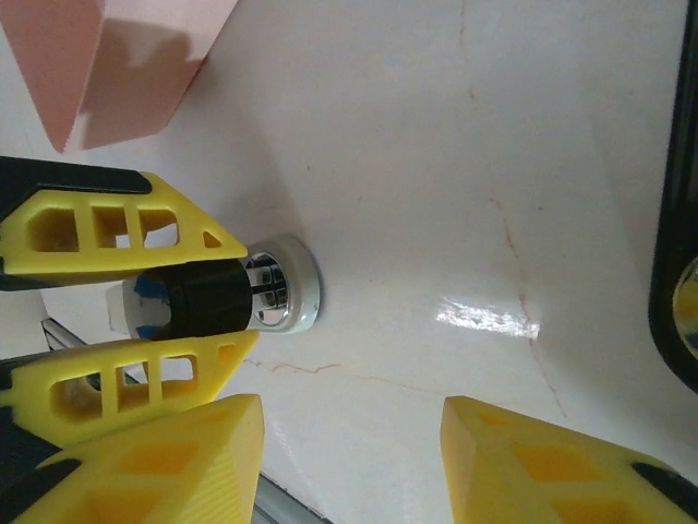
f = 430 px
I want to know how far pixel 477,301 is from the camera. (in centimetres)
10.9cm
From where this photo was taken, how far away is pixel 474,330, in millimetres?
112mm
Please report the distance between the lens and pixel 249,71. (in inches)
5.9in
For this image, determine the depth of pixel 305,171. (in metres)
0.142m
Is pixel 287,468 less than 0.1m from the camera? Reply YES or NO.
NO
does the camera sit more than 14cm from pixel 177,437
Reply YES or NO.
NO
